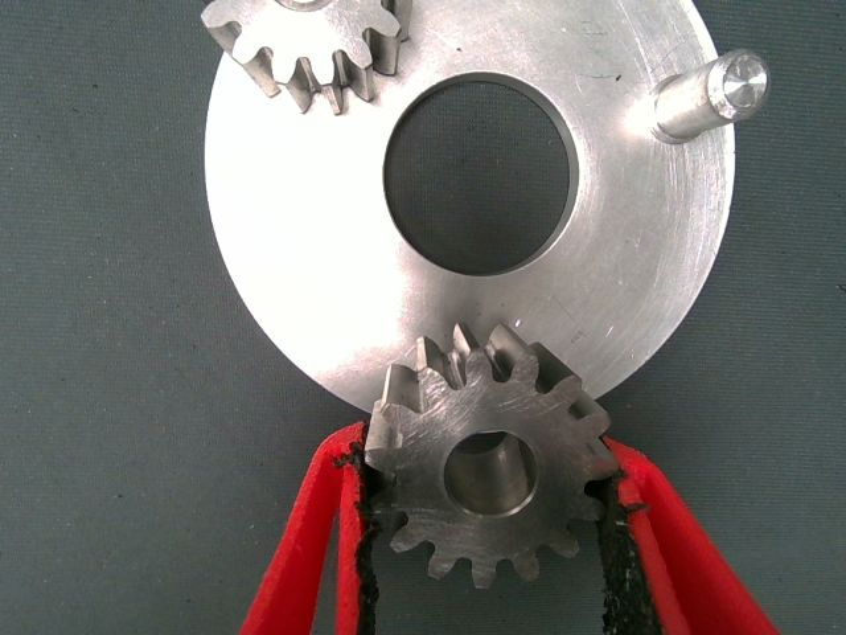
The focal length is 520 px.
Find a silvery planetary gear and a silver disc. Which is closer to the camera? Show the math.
Silvery planetary gear: pixel (459, 483), depth ≈ 8.8 cm
Silver disc: pixel (327, 274), depth ≈ 13.2 cm
Depths: 8.8 < 13.2
Answer: silvery planetary gear
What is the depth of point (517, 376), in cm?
8.0
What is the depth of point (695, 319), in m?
0.151
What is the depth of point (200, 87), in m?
0.125
